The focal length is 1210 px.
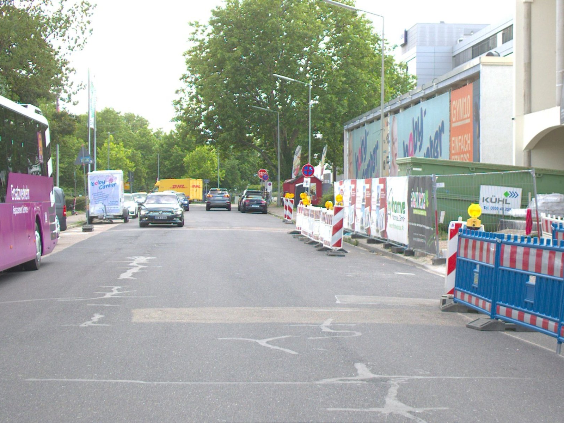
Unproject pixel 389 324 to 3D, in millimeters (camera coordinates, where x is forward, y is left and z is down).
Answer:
(13604, -1215, 1262)

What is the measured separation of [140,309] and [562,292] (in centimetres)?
521

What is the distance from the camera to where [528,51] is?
1830 inches

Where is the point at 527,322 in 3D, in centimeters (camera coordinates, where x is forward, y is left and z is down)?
(1322, -270, 120)

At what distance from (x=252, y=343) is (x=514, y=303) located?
142 inches

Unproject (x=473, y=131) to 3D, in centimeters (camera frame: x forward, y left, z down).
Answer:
(5709, -910, -376)

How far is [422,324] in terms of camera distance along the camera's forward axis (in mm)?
13810

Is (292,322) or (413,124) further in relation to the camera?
(413,124)

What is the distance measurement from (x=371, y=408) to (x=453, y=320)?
6.25m

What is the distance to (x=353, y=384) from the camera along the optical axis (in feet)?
30.8

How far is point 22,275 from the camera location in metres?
20.8

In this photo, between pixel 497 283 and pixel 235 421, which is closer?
pixel 235 421

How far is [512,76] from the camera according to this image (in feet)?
171

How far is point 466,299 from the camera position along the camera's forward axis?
1642cm

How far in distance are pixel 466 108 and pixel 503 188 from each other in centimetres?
1808

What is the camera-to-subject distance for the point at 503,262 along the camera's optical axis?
14.2m

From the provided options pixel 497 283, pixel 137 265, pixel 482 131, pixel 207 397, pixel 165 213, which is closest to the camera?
pixel 207 397

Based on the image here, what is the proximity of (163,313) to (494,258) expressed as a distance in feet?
13.4

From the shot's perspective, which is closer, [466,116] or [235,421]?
[235,421]

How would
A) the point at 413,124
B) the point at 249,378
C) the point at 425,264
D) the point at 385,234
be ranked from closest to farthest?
the point at 249,378
the point at 425,264
the point at 385,234
the point at 413,124

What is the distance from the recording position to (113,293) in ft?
55.5

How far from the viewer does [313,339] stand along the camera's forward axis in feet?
40.0

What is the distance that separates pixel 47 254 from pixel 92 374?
1421 centimetres
